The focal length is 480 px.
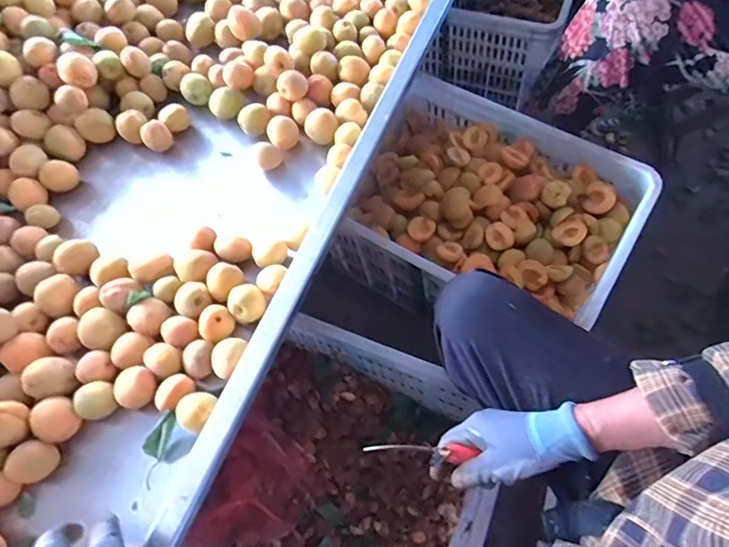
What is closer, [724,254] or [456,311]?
[456,311]

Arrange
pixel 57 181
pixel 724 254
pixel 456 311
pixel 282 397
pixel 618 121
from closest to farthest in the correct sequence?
pixel 456 311 → pixel 57 181 → pixel 282 397 → pixel 724 254 → pixel 618 121

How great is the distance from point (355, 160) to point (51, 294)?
39.7 cm

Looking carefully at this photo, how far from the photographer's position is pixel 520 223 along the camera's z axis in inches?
30.82

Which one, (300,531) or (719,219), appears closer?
(300,531)

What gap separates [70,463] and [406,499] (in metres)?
0.492

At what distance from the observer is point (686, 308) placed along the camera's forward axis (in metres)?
0.938

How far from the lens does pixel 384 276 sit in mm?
962

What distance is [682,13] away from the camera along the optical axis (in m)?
0.693

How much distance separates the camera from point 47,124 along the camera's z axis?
715 millimetres

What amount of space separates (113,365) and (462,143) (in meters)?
0.657

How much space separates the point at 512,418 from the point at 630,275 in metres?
0.677

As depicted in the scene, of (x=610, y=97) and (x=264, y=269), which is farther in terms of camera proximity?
(x=610, y=97)

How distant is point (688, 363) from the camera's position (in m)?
0.418

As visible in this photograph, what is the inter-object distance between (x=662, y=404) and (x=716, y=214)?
957mm

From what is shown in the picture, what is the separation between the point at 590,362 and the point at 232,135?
1.970ft

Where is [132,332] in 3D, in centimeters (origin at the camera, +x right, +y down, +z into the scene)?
(-26.3, 6.7, 57.7)

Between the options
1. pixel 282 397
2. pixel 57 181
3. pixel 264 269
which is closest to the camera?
pixel 264 269

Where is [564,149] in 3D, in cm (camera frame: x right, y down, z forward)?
(37.0, -23.0, 85.8)

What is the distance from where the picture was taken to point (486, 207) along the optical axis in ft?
2.661

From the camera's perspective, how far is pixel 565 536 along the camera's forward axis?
1.486 feet

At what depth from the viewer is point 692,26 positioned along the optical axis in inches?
27.71

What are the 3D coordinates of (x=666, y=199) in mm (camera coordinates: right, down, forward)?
(736, -181, 1111)
